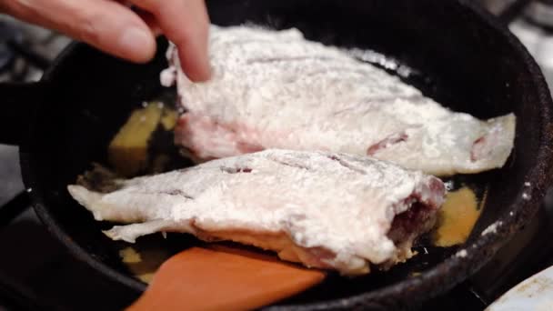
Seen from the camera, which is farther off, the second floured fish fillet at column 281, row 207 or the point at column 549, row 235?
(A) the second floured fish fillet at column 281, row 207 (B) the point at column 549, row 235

B

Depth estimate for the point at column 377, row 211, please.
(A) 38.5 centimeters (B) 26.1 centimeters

A

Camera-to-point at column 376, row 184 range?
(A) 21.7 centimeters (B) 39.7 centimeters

B

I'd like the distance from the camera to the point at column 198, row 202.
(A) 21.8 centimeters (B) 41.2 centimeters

B

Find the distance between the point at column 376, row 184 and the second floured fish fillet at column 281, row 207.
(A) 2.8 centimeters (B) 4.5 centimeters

B

